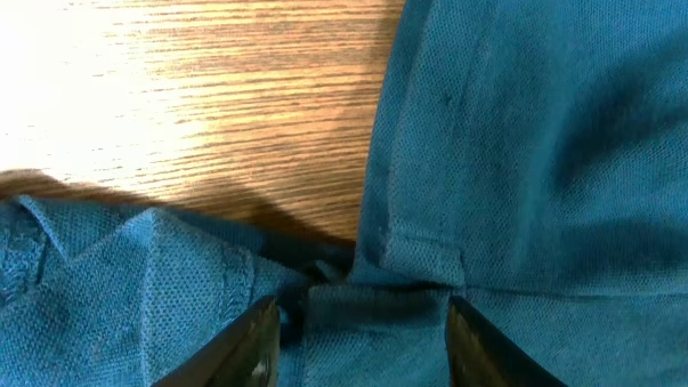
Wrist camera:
Test item: indicate whether the blue cloth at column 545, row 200 is located left or right of the gripper. Answer: Right.
Is the gripper going to be short of the blue cloth even after moving 9 cm in the direction it points? Answer: No.
The blue cloth relative to the end effector axis, up/down, as seen from the wrist camera in cm? Answer: Up by 1.2 cm.
